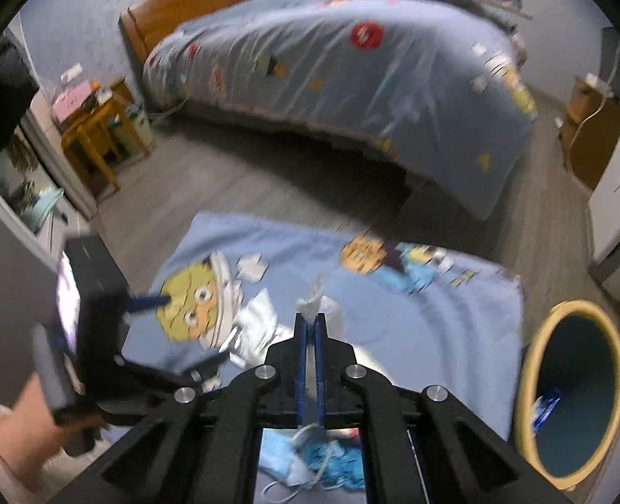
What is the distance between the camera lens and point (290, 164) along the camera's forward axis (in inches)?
33.52

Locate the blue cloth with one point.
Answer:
[418, 322]

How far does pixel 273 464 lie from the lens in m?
0.176

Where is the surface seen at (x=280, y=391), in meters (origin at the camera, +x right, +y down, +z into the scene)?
(-0.009, 0.044, 0.073)

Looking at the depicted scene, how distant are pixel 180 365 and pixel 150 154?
1362 millimetres

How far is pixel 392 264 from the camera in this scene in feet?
1.023

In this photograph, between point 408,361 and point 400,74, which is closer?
point 408,361

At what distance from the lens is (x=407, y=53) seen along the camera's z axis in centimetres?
34.6

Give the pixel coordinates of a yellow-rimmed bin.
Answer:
[572,388]

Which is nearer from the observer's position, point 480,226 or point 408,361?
point 408,361

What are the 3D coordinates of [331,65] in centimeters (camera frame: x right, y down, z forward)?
(4.9, -42.1, 46.6)

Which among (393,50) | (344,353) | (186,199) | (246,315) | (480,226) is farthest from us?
(186,199)

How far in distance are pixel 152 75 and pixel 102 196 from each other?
80.0cm

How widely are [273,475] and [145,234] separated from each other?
86.1 cm

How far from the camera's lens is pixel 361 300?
29.7cm

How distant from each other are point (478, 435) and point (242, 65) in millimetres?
928

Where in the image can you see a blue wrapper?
(547, 409)

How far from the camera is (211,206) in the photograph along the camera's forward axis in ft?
2.586

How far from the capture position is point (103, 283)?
100mm

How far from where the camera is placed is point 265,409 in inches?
2.57
